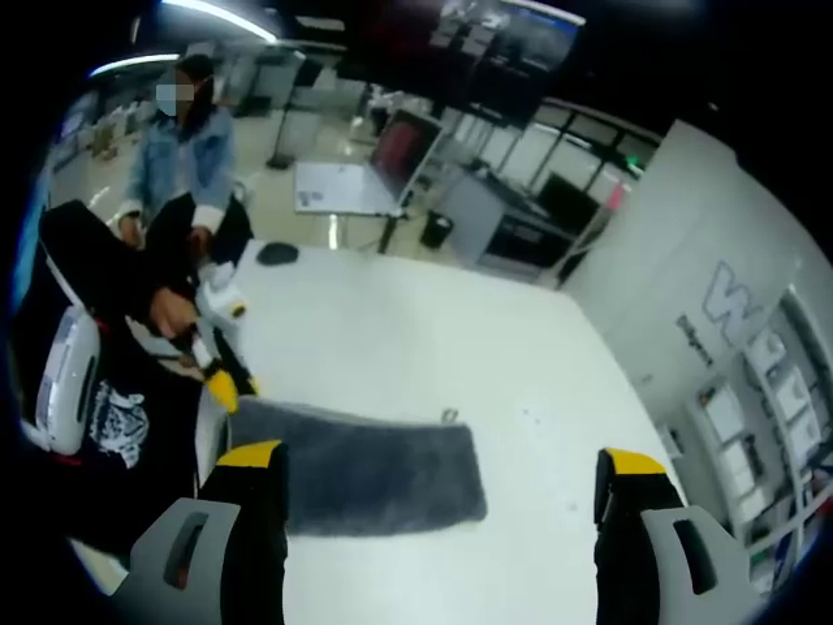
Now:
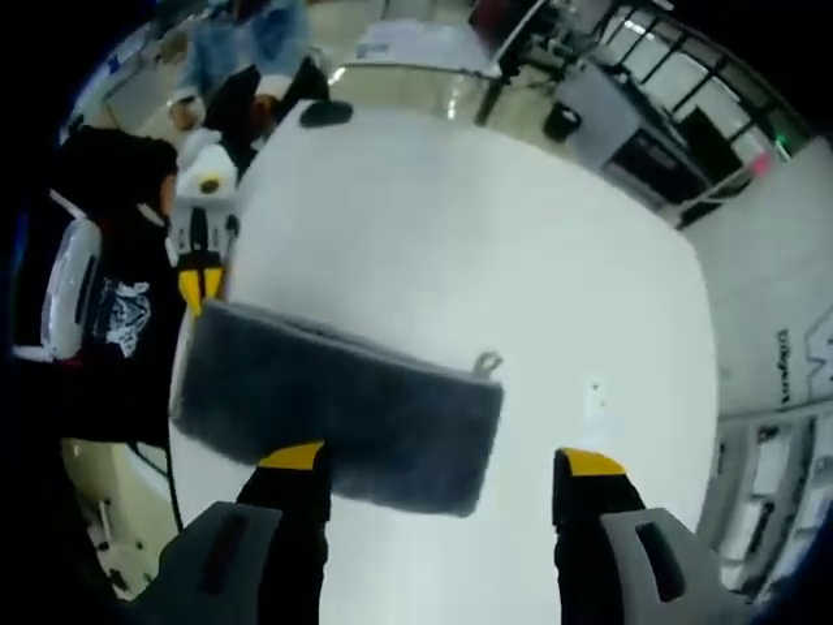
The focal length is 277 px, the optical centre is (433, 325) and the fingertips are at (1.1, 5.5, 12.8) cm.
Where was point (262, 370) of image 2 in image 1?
[304, 442]
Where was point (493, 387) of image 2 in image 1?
[461, 426]
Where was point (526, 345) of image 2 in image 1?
[470, 398]
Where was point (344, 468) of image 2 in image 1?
[387, 505]
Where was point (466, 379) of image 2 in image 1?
[439, 425]
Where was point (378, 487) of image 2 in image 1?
[413, 514]
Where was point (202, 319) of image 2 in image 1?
[237, 414]
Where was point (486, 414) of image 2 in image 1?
[465, 446]
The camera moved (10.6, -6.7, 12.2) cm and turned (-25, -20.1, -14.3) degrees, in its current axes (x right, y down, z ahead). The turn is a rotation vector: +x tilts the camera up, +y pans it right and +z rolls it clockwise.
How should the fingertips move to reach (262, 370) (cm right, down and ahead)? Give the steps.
In image 1: (304, 442)
Lens distortion: large, but it has little effect on this depth
Without the rotation = (304, 442) rotated by (25, 20.1, 14.3) degrees = (407, 292)
Shift in x = 407 - 262 = 145 px
Pixels from centre = 407 - 433 = -26 px
Depth = (focal length * move right - pixels from centre * move ahead) / shift = (277 * 10.6 - (-26) * 12.2) / 145 = (2936.2 - (-317.2)) / 145 = 3253.4 / 145 = 22.4 cm
Right of the camera ≈ -16.3 cm
Down from the camera ≈ 4.3 cm
From the fingertips = (right, down, depth) - fingertips = (-16.3, 4.3, 22.4) - (1.1, 5.5, 12.8) = (-17.4, -1.2, 9.6) cm
Would the fingertips close on that exact spot? no
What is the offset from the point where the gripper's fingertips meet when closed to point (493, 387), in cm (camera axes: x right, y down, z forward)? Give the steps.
In image 1: (461, 426)
Lens distortion: too large to triangulate
Estimated depth ≈ 30.0 cm
Right of the camera ≈ 6.7 cm
Down from the camera ≈ 6.9 cm
From the fingertips = (right, down, depth) - fingertips = (6.7, 6.9, 30.0) - (1.1, 5.5, 12.8) = (5.6, 1.4, 17.2) cm
Would the fingertips close on that exact spot? no
